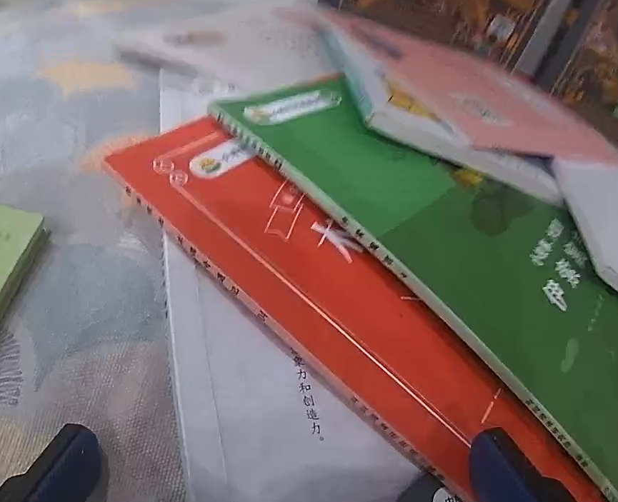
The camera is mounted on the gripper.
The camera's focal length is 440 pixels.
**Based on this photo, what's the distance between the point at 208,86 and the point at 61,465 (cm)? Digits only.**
18

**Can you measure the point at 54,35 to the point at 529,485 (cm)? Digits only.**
33

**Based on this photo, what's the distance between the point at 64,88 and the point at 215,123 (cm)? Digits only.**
10

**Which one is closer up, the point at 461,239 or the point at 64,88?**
point at 461,239

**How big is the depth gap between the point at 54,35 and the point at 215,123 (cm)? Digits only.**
7

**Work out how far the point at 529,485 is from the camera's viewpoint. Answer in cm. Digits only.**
8

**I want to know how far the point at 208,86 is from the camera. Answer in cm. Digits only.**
20

